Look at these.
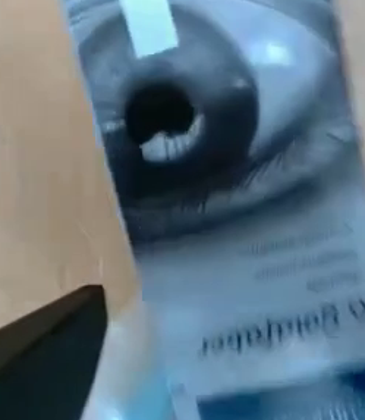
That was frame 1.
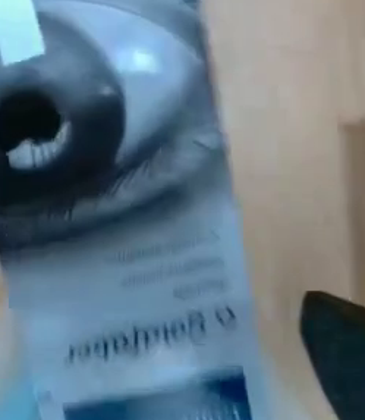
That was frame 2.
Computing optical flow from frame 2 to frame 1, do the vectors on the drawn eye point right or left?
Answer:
right
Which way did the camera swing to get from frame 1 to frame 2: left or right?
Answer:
right
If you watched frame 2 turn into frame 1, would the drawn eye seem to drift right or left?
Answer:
right
